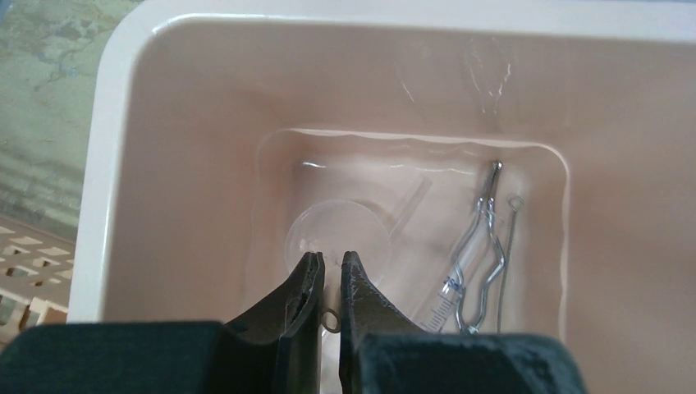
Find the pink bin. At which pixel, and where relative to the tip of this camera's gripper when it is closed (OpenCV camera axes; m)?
(107, 164), offset (-0.066, -0.036, -0.044)

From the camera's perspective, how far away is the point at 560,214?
8.17 inches

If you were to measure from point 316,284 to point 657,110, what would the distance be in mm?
133

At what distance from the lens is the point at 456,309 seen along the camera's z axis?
0.233 meters

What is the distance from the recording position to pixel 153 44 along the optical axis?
0.108 m

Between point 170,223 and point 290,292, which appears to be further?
point 170,223

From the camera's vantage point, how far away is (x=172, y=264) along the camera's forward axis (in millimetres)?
137

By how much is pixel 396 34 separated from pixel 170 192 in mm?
97

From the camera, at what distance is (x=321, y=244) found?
240 millimetres

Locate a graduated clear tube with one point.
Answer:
(442,300)

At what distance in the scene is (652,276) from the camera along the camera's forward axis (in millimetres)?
137

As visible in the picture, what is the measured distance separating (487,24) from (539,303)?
0.185m

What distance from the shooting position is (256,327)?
0.238 feet

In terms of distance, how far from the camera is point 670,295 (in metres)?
0.129

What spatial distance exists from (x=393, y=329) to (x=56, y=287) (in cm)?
19.0

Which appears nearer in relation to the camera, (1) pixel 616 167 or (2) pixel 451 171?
(1) pixel 616 167

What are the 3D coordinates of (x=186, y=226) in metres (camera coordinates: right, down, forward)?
(-0.068, 0.011, 0.143)

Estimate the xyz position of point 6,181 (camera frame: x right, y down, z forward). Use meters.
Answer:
(-0.256, -0.014, 0.258)

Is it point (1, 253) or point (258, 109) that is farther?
point (1, 253)
